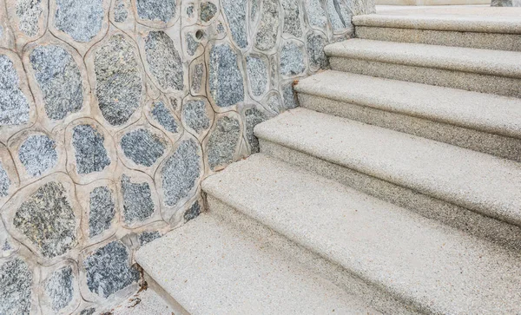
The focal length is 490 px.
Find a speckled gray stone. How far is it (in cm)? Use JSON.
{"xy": [117, 80], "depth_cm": 174.7}
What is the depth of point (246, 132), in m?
2.172
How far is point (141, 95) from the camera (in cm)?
181.3
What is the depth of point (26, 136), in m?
1.581
